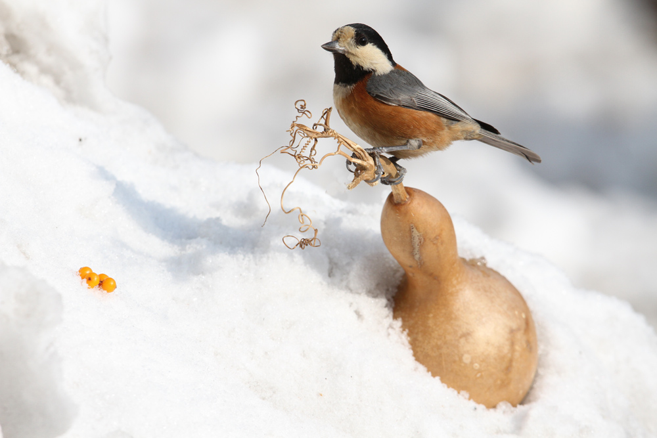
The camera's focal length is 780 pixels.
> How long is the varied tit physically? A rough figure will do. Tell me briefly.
I make the varied tit about 5 inches.
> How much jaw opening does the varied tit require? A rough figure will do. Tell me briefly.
Something like 2 inches.
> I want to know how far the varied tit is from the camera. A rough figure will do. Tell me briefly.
I'd say 16 inches.
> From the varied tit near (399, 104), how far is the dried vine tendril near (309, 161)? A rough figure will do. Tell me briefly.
Just about 2 inches.
